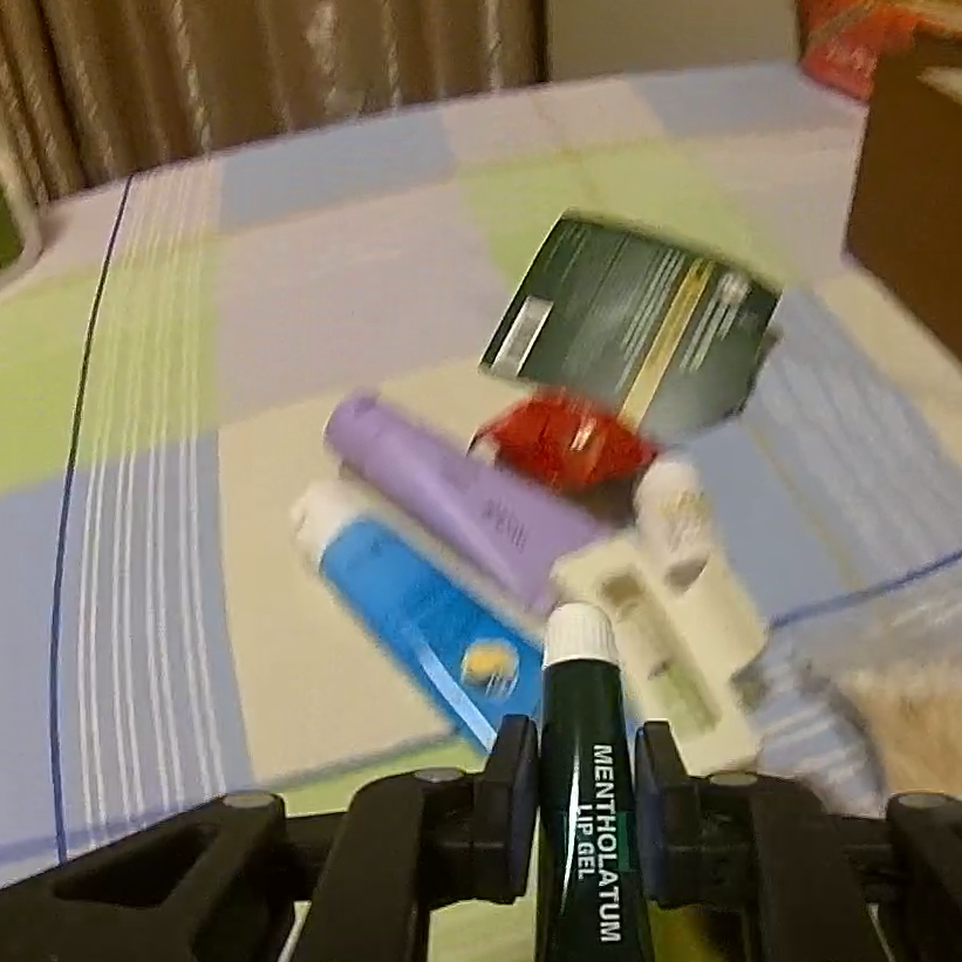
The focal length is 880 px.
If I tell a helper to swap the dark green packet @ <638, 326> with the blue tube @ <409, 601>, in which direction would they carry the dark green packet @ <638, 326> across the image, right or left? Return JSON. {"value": "left"}
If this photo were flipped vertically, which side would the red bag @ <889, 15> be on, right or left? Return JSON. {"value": "right"}
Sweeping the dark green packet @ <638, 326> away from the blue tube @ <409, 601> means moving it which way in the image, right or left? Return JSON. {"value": "right"}
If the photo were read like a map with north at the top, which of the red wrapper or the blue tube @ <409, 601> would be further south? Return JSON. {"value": "the blue tube"}
